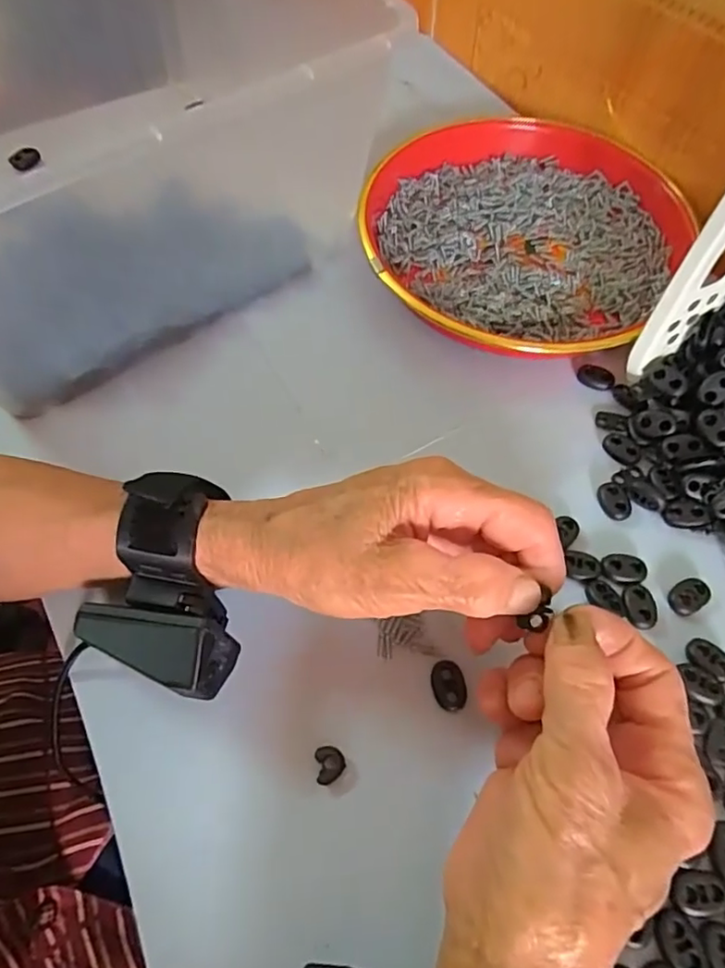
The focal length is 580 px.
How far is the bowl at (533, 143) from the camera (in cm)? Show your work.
Edges: (357, 228), (697, 228)
True span ≈ 23.0 cm
Apparent span = 697 − 357 = 340 px
Depth = focal length × true span / apparent span = 580 × 23.0 / 340 = 39.2 cm
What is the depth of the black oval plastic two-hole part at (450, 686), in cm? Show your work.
Edges: (442, 659), (455, 712)
True span ≈ 2.5 cm
Apparent span = √((455 − 442)² + (712 − 659)²) = 55 px
Depth = focal length × true span / apparent span = 580 × 2.5 / 55 = 26.4 cm
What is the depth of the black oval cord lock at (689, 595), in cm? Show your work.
Edges: (672, 610), (705, 582)
True span ≈ 2.1 cm
Apparent span = √((705 − 672)² + (610 − 582)²) = 43 px
Depth = focal length × true span / apparent span = 580 × 2.1 / 43 = 28.3 cm
